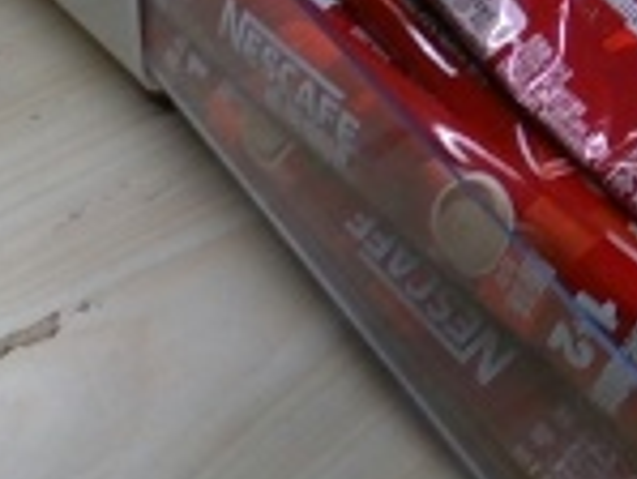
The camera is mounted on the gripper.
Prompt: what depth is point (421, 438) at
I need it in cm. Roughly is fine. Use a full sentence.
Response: Along the camera's viewing axis, point (421, 438) is 19 centimetres out.

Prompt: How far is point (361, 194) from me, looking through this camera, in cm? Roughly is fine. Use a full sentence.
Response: The range from the camera to point (361, 194) is 16 centimetres.

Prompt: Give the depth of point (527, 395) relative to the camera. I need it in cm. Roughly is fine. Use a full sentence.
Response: The distance from the camera to point (527, 395) is 16 centimetres.

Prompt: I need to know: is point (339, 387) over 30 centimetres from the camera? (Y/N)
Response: N

